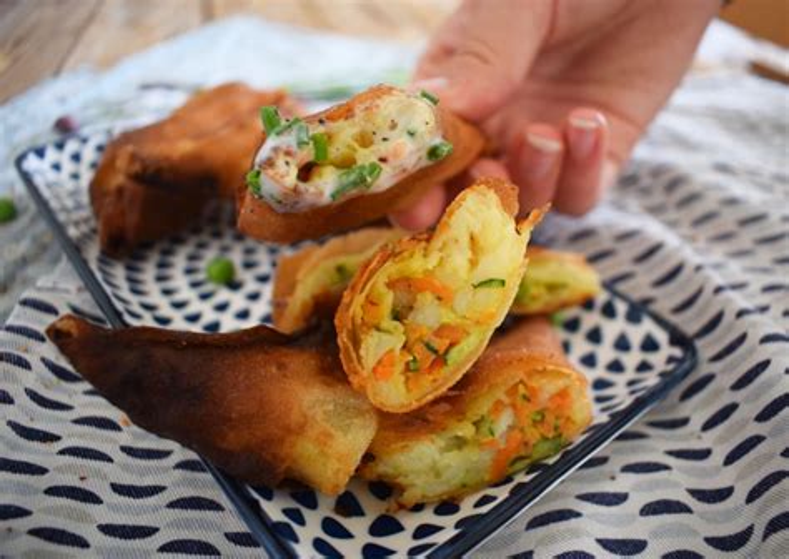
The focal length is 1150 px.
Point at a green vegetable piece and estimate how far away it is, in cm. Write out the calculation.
Position in the image: (357, 178)
Endpoints: (332, 193), (380, 165)
Size in pixels = sqrt((380 - 332)^2 + (193 - 165)^2) = 56 px
True size ≈ 1.4 cm
Distance from the camera = focal length * true size / size in pixels = 1150 * 1.4 / 56 = 28.8 cm
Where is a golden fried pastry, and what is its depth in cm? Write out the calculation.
Position in the image: (230, 396)
Endpoints: (47, 333), (370, 440)
Size in pixels = sqrt((370 - 47)^2 + (440 - 333)^2) = 340 px
True size ≈ 8.0 cm
Distance from the camera = focal length * true size / size in pixels = 1150 * 8.0 / 340 = 27.1 cm
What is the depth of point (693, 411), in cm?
32.1
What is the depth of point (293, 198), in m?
0.279
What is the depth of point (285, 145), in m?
0.271
